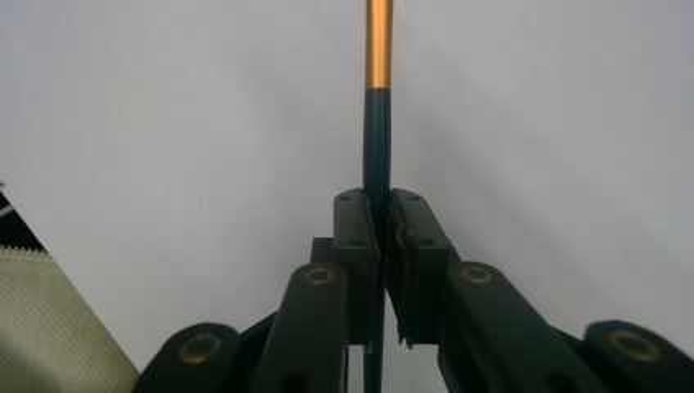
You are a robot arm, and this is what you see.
depth at the spot at (x=452, y=79):
17 centimeters
depth order the spot at (x=495, y=74) vs the spot at (x=632, y=377) - farther:
the spot at (x=495, y=74)
depth of the spot at (x=128, y=346):
15 centimeters
the spot at (x=138, y=230) depth:
16 centimeters
camera-to-spot at (x=261, y=249) distance:
15 centimeters
